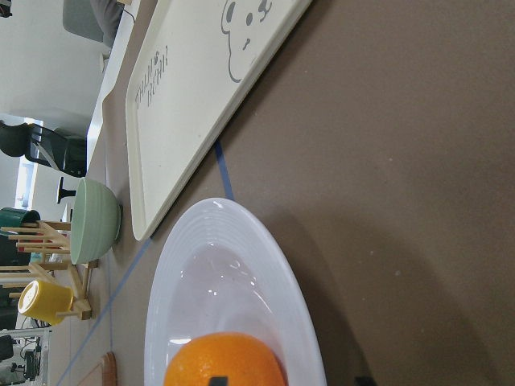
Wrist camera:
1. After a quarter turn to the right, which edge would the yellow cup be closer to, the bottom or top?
top
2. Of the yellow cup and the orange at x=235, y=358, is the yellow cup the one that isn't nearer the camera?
yes
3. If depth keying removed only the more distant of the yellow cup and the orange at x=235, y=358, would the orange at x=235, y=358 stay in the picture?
yes
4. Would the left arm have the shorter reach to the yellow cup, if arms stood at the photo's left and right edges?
yes
